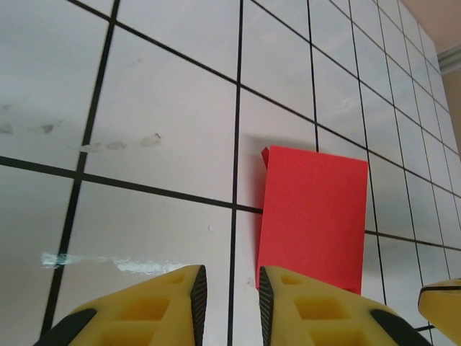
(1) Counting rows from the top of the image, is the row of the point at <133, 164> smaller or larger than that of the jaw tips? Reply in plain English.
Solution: The row number is smaller for the point at <133, 164>.
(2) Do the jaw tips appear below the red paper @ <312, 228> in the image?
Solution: Yes.
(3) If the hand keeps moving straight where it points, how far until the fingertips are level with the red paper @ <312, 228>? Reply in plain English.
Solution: The red paper @ <312, 228> lies ahead of the gripper tips, along the gripper axis, by 3.9 in.
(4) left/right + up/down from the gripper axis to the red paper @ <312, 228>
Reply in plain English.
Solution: The in-plane displacement from the gripper axis to the red paper @ <312, 228> amounts to 2.3 in right and 2.1 in down.
